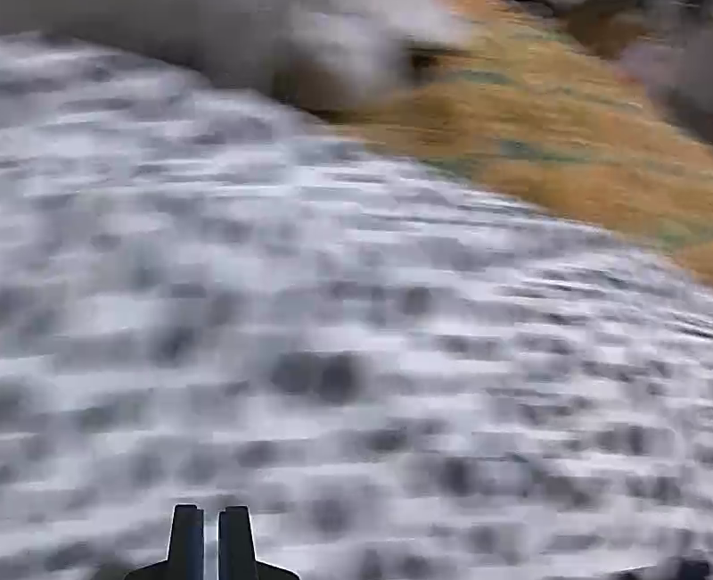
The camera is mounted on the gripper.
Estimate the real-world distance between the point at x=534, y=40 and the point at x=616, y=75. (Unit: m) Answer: 0.144
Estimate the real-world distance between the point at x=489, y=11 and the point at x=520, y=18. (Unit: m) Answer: 0.051
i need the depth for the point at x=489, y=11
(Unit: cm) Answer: 40.4
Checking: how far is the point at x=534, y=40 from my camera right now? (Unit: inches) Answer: 16.1
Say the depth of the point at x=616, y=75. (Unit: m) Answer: 0.488
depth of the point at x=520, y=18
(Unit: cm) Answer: 43.6
